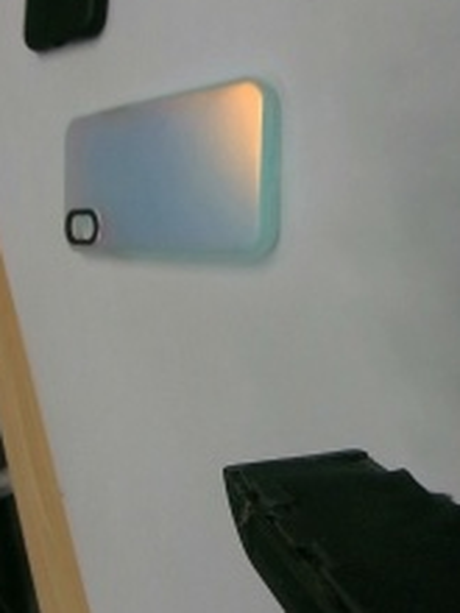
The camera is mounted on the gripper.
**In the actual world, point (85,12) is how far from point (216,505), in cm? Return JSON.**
{"value_cm": 25.7}

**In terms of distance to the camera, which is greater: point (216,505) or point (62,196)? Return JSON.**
{"value": "point (62,196)"}

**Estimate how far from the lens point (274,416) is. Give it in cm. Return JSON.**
{"value_cm": 25.1}

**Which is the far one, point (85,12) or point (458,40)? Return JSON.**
{"value": "point (85,12)"}

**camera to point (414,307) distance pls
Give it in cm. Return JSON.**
{"value_cm": 20.6}

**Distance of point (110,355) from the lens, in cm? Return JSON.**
{"value_cm": 32.6}

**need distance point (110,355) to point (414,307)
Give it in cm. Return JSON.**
{"value_cm": 17.5}

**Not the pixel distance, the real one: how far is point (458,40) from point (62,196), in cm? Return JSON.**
{"value_cm": 24.1}

